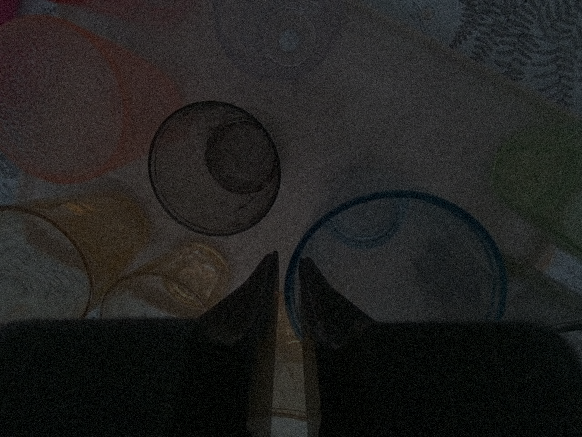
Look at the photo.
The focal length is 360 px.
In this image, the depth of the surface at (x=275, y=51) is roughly 24.5cm.
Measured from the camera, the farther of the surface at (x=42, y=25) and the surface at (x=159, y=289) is the surface at (x=159, y=289).
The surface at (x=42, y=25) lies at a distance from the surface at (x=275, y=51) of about 13.5cm.
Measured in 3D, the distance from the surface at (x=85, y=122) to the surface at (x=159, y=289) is 10.3cm.
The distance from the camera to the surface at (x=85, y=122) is 17.3cm.
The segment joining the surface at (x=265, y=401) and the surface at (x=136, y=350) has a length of 7.2cm.
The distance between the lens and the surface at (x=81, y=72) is 16.7cm.
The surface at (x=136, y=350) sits 3.4cm from the camera.
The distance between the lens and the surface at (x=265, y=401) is 9.5cm.
